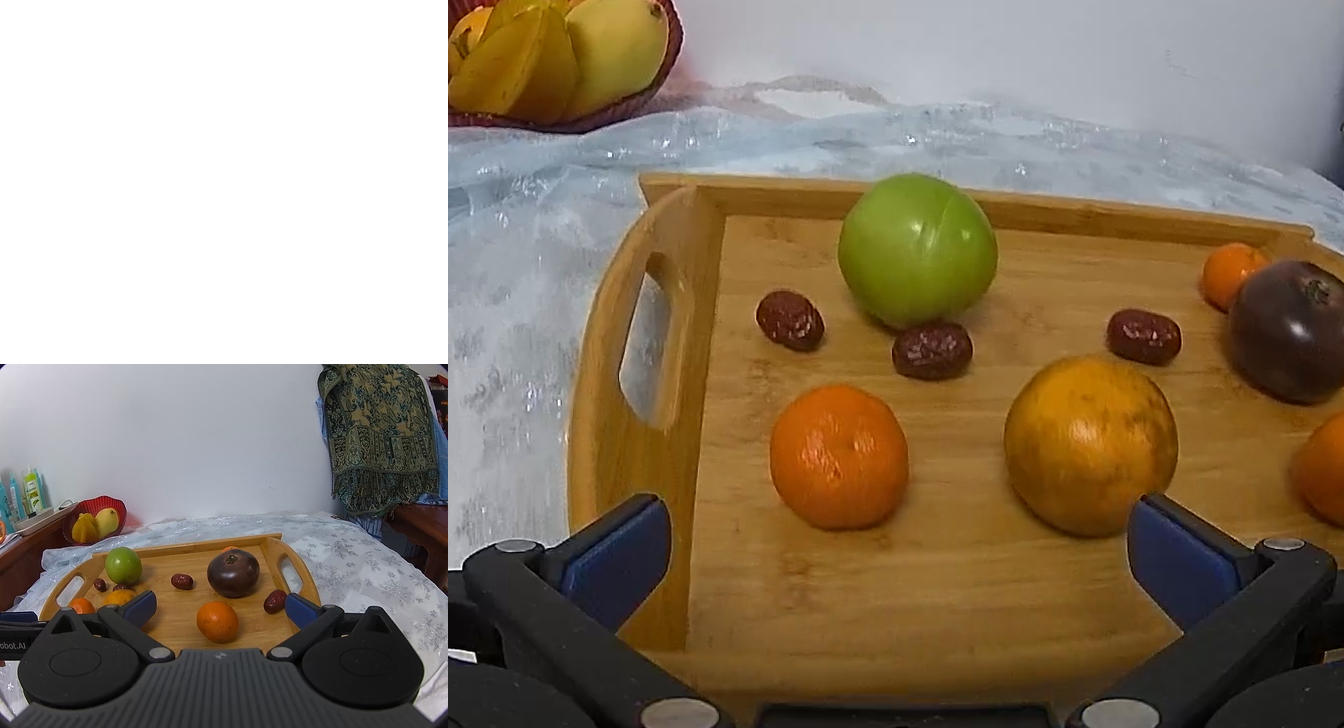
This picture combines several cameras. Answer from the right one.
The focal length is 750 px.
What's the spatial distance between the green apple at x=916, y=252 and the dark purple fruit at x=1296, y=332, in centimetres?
About 16.0 centimetres
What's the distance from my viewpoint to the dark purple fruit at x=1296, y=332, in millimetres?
About 278 millimetres
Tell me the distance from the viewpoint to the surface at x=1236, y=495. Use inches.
About 9.9 inches
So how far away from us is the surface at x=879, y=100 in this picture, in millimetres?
About 643 millimetres
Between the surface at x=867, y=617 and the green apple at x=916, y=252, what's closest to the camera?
The surface at x=867, y=617
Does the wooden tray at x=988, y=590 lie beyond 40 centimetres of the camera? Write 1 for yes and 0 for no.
0
